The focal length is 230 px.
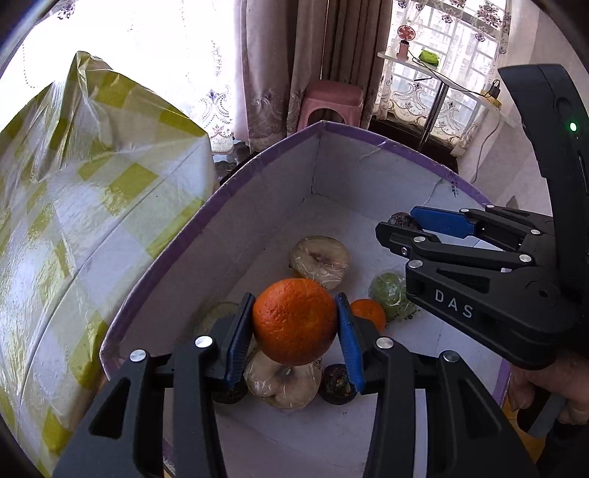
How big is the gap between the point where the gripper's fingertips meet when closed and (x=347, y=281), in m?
0.13

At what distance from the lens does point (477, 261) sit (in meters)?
0.08

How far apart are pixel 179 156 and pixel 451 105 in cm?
177.7

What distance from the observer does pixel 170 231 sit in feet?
0.46

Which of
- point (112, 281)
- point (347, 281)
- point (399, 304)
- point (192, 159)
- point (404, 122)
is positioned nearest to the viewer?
point (112, 281)

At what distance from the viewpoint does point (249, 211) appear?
20.6 cm

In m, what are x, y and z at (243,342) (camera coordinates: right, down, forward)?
(-0.022, 0.042, 0.088)

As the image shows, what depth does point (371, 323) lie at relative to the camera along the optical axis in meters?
0.09

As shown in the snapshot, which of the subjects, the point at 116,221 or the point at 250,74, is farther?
the point at 250,74

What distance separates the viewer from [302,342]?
3.66 inches

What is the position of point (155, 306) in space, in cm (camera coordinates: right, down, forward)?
(-9.5, 4.2, 12.9)

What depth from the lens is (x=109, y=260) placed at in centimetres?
12.5

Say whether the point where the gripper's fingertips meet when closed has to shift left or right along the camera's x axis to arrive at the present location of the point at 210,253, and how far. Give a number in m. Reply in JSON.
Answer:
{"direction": "left", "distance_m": 0.068}

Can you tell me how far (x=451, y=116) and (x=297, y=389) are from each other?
6.009 feet

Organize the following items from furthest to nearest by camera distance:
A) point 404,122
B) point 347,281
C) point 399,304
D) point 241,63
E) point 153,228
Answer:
point 404,122
point 241,63
point 347,281
point 399,304
point 153,228

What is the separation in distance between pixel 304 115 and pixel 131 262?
1.06 m

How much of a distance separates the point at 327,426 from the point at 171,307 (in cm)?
17.7

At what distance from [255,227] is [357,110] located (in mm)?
952

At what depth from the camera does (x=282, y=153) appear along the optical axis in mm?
203

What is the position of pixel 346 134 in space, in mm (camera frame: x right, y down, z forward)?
(57, -124, 229)

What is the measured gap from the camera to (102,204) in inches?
6.04

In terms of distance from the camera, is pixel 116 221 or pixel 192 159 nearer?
pixel 116 221

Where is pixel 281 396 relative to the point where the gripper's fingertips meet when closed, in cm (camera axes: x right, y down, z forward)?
(-1.1, 8.7, 2.2)

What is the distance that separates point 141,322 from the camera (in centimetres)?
11.8

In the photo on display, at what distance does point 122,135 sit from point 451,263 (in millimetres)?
320

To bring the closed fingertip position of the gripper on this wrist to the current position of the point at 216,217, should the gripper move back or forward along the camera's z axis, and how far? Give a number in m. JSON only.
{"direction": "forward", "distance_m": 0.033}

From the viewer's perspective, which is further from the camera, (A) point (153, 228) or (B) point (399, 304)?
(B) point (399, 304)
